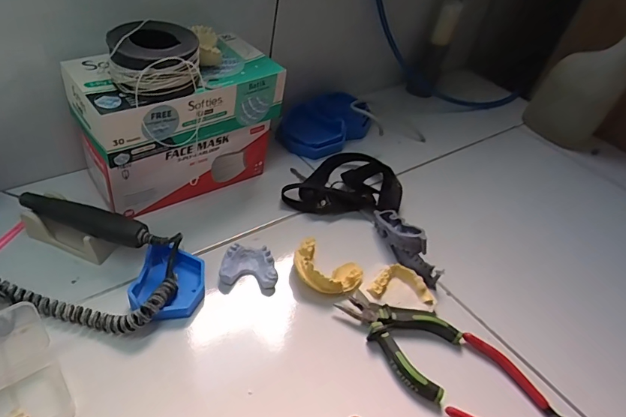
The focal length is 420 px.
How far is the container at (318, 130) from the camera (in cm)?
63.0
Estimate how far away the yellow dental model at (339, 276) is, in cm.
43.9
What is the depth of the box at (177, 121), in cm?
46.1
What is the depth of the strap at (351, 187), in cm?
55.2
